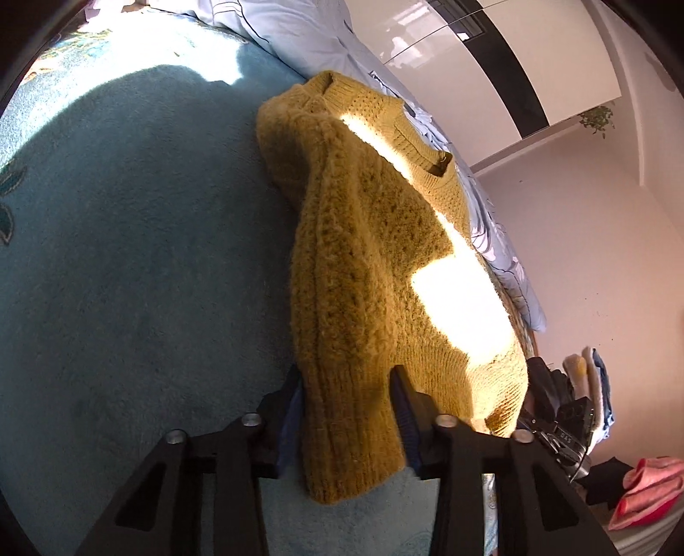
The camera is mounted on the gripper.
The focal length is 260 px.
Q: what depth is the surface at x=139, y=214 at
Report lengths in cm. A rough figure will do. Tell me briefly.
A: The depth of the surface at x=139, y=214 is 9 cm.
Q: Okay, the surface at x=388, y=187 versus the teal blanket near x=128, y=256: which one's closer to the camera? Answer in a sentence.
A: Looking at the surface at x=388, y=187 and the teal blanket near x=128, y=256, what sits nearer the lens is the teal blanket near x=128, y=256.
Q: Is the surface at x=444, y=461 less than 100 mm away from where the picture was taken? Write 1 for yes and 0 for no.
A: 1
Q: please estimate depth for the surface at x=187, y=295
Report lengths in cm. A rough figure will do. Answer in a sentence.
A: The distance between the lens and the surface at x=187, y=295 is 10 cm.
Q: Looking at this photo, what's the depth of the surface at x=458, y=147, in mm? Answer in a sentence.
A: The surface at x=458, y=147 has a depth from the camera of 1549 mm.
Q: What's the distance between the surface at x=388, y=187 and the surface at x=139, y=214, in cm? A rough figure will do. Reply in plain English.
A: Straight-line distance, the surface at x=388, y=187 to the surface at x=139, y=214: 13 cm.
